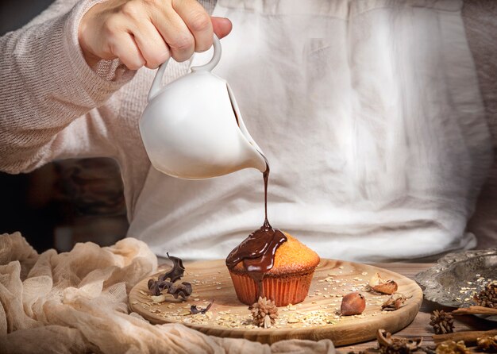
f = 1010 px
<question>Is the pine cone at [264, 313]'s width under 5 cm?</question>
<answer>Yes</answer>
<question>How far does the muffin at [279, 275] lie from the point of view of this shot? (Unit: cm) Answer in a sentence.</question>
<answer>Seen from the camera, the muffin at [279, 275] lies at a depth of 80.7 cm.</answer>
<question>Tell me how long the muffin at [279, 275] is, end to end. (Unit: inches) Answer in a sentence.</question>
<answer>The estimated length of the muffin at [279, 275] is 2.8 in.</answer>
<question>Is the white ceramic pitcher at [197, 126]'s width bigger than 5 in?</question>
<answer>No</answer>
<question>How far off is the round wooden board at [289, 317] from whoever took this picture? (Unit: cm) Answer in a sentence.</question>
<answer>In camera coordinates, the round wooden board at [289, 317] has a depth of 77.8 cm.</answer>
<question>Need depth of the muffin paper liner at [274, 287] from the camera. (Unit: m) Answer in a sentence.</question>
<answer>In camera coordinates, the muffin paper liner at [274, 287] has a depth of 0.810 m.</answer>
